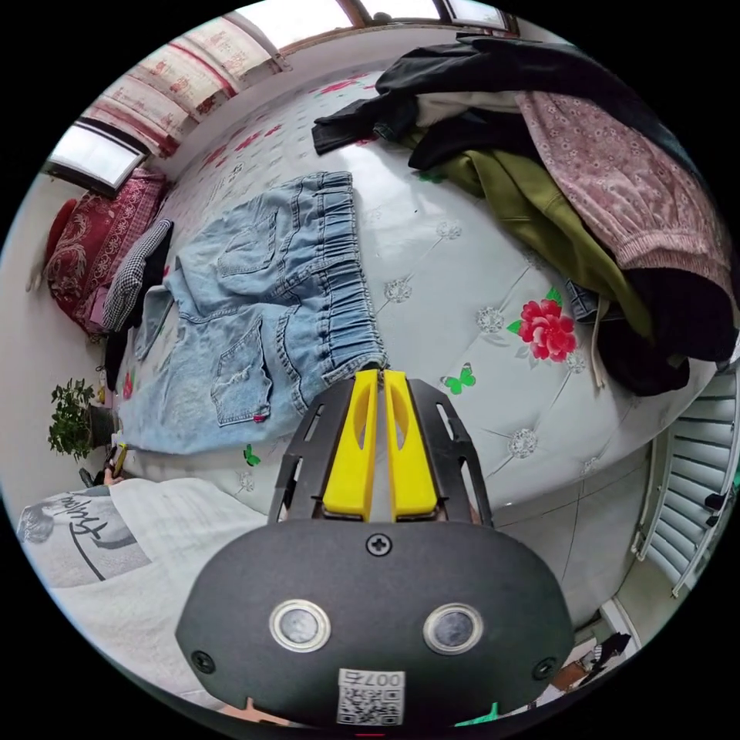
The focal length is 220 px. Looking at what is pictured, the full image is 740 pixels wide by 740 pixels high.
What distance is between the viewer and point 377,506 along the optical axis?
7.75 inches

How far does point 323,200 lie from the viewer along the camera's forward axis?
22.5 centimetres

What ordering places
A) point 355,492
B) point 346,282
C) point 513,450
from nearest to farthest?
point 355,492
point 513,450
point 346,282

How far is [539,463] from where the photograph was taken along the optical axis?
0.504 ft

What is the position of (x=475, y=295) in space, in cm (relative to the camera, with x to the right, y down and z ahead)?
(10.1, -8.0, 18.6)

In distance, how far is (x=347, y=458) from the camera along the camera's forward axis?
0.073 m

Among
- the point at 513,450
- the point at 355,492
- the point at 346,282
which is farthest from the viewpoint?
the point at 346,282

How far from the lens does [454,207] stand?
0.198 metres

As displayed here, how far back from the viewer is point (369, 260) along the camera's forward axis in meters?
0.219

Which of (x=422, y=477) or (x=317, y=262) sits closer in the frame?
(x=422, y=477)

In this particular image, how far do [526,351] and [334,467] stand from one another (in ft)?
0.635

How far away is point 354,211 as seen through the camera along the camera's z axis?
0.222m

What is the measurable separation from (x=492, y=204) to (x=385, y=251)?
0.133 metres

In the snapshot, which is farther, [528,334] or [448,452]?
[528,334]

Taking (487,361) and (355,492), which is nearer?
(355,492)

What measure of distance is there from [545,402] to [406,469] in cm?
17.2

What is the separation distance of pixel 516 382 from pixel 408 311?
0.402 feet

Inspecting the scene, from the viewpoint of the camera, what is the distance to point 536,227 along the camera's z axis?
14.5 cm

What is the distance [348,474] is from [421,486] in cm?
2.4

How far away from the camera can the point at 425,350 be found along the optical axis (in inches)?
7.68

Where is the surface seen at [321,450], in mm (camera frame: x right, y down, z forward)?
(-18, 27, 75)

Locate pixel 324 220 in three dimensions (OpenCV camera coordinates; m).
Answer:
(-0.058, -0.196, 0.225)

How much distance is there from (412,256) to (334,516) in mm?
233
